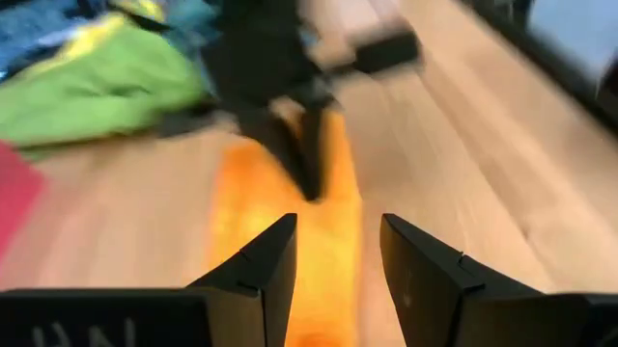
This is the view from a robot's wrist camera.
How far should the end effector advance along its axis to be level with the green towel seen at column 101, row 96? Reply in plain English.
The green towel is 310 millimetres ahead.

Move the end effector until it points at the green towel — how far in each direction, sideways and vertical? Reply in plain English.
Jog 280 millimetres to the left and 16 millimetres up.

